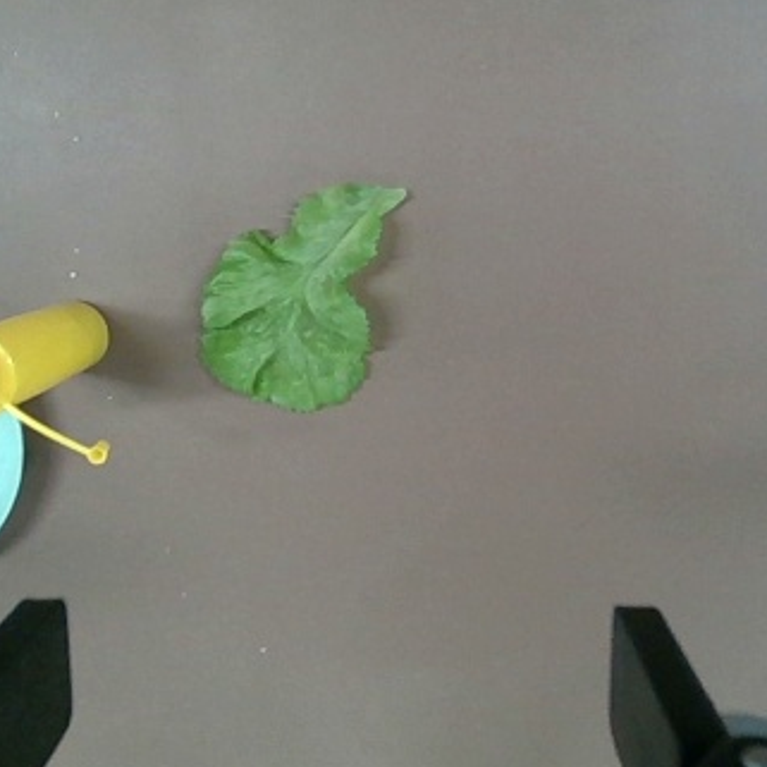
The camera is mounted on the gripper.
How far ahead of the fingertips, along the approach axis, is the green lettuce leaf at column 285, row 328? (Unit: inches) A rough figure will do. Approx. 17 inches.
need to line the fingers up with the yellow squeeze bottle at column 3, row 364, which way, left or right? Going by the photo, left.
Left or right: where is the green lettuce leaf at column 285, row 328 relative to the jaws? Left, no doubt.
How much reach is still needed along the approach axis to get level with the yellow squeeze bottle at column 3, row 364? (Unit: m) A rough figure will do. 0.32 meters along the approach axis.
